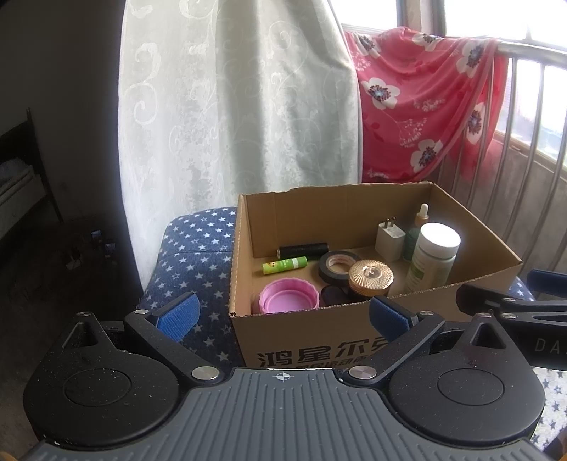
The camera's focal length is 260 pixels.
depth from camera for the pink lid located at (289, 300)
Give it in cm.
34.1

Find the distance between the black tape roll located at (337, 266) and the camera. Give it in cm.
39.0

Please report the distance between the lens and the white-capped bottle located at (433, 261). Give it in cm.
26.9

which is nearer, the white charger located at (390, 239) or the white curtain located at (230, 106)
white charger

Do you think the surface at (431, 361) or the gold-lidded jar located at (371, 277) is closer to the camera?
surface at (431, 361)

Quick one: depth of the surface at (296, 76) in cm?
90.1

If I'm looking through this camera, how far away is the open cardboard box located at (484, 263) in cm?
27.4

